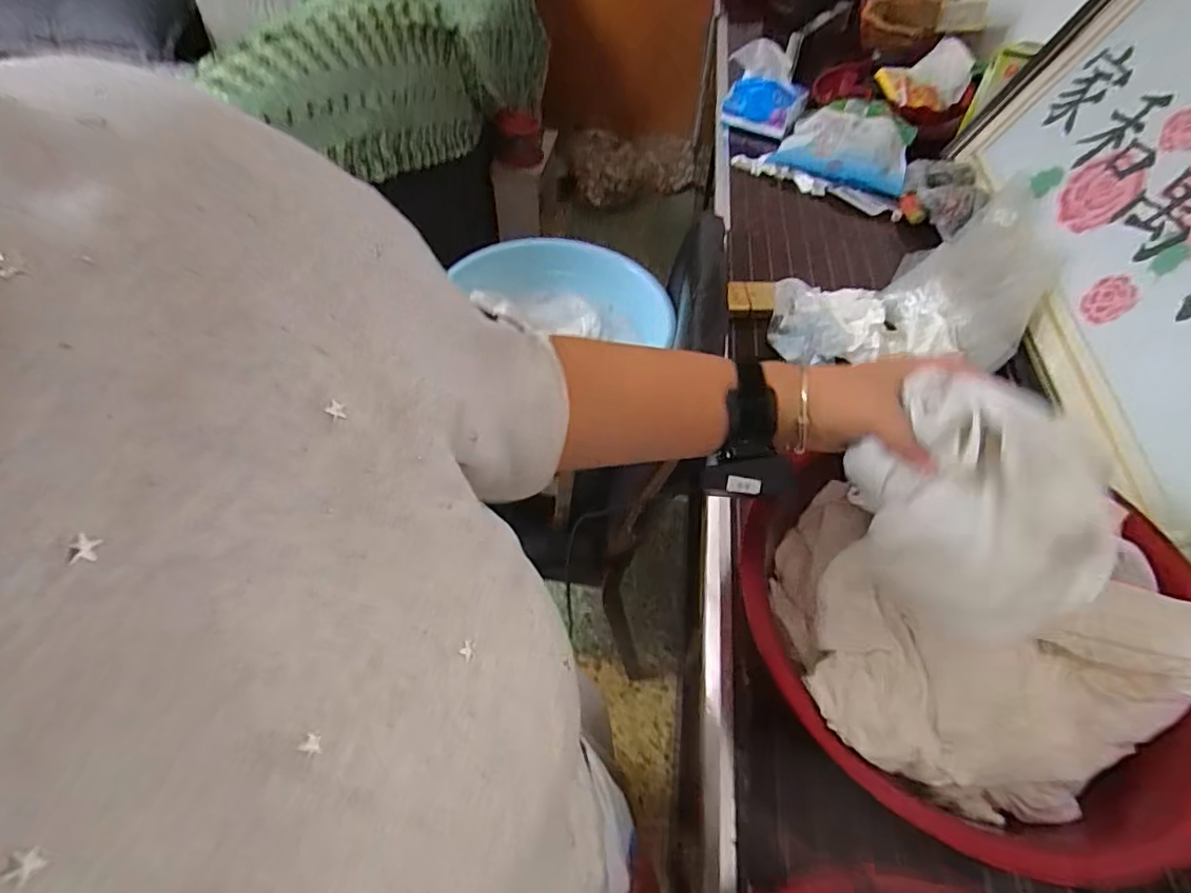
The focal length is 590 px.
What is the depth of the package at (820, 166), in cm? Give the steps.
Endpoints: (733, 156), (904, 215)
Physical size ≈ 32.6 cm
Size in pixels = √((904 − 733)² + (215 − 156)²) = 181 px
Distance from the camera = focal length × physical size ÷ size in pixels = 590 × 32.6 ÷ 181 = 106.3 cm
